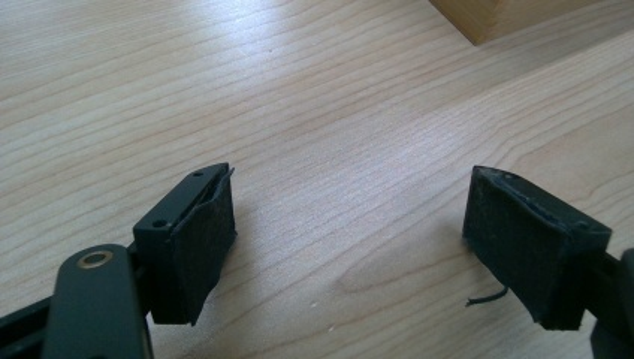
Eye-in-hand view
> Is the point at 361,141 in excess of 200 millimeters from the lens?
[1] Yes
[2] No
[2]
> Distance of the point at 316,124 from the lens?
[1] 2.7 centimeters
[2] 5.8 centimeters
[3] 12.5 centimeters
[3]
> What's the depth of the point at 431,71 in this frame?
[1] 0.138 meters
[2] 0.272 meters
[1]
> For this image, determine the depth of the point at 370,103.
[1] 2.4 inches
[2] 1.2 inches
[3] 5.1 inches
[3]
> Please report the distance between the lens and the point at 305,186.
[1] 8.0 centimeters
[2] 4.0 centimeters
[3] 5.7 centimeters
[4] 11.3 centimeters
[4]
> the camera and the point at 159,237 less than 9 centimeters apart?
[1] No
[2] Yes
[2]
